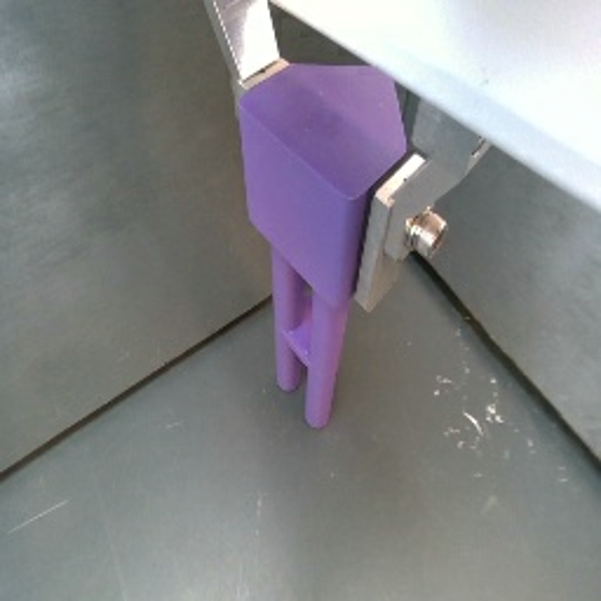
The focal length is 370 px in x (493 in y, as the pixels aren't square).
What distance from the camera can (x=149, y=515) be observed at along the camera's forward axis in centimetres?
20.8

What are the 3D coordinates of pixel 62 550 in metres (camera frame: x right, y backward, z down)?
(-0.127, -0.200, 0.102)

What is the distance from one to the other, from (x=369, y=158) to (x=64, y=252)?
7.11 inches

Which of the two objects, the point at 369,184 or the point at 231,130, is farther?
the point at 231,130

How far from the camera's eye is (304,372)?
0.810 ft

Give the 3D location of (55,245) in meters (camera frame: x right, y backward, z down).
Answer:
(-0.136, -0.209, -0.025)

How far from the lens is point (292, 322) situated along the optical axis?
205 mm

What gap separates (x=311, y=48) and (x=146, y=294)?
16.8 centimetres

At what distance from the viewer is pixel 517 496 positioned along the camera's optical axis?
0.701 ft

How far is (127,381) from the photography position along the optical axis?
0.765 feet

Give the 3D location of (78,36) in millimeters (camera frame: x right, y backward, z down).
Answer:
(-120, -203, -112)

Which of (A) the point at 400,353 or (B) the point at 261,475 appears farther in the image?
(A) the point at 400,353

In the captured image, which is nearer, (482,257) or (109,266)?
(109,266)

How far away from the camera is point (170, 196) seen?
0.232 meters

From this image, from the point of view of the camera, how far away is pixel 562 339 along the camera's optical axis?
22.6 cm

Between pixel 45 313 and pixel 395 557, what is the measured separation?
0.731ft

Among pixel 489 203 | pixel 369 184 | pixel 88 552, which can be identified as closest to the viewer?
pixel 369 184

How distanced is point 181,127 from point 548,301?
24.7 cm

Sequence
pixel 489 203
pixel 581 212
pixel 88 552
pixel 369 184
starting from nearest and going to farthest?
1. pixel 369 184
2. pixel 88 552
3. pixel 581 212
4. pixel 489 203

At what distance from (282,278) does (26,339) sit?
0.495ft

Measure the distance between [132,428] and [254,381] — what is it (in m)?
0.080

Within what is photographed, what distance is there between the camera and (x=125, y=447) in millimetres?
226

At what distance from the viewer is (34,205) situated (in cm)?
20.3
